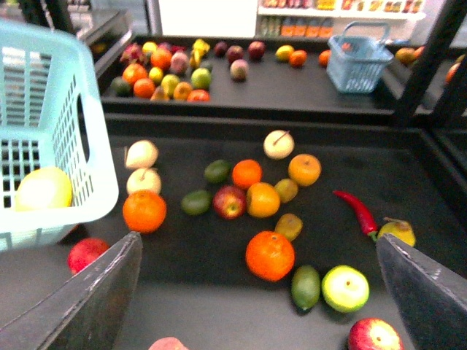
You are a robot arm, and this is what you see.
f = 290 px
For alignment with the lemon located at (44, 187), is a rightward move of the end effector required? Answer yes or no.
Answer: No
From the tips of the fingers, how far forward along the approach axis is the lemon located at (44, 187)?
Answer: Looks like 240 mm.
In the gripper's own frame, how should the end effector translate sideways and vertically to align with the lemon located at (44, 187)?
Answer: It's 253 mm to the left and 127 mm down.
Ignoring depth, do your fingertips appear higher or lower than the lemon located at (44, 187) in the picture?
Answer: In the picture, the fingertips appear lower than the lemon located at (44, 187).
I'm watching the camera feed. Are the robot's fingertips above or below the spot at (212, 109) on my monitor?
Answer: The robot's fingertips appear below the spot at (212, 109) in the picture.
